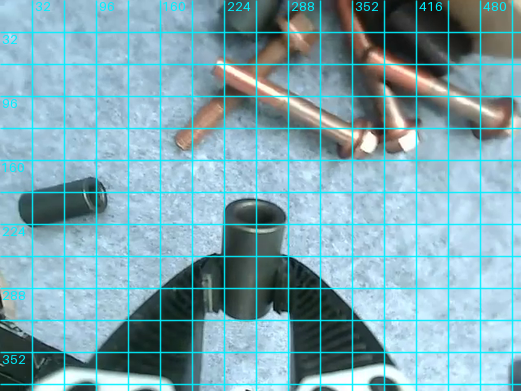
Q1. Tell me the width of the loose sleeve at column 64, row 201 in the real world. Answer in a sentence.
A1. The span of the loose sleeve at column 64, row 201 from edge to edge is 1.6 centimetres.

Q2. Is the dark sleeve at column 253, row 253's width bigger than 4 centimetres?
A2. no

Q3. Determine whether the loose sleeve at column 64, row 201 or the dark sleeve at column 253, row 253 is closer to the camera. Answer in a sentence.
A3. Depth-wise, of the loose sleeve at column 64, row 201 and the dark sleeve at column 253, row 253, the nearer is the dark sleeve.

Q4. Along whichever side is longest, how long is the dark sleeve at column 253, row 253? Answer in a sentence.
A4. The physical length of the dark sleeve at column 253, row 253 comes to roughly 3.8 centimetres.

